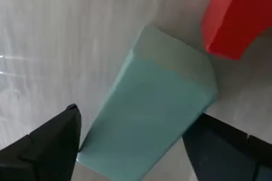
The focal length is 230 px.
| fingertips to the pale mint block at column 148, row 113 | 1.3 in |
